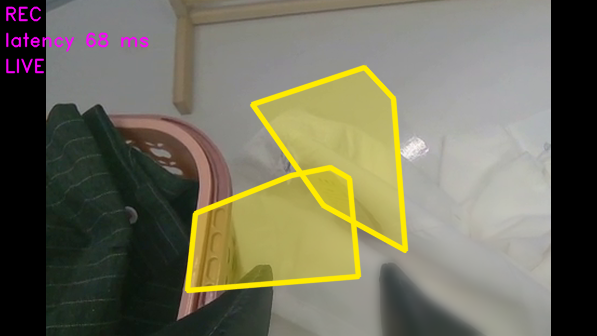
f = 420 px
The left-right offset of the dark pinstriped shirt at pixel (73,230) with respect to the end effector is 0.15 m to the left.
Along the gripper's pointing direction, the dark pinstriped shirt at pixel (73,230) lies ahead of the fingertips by 0.07 m.
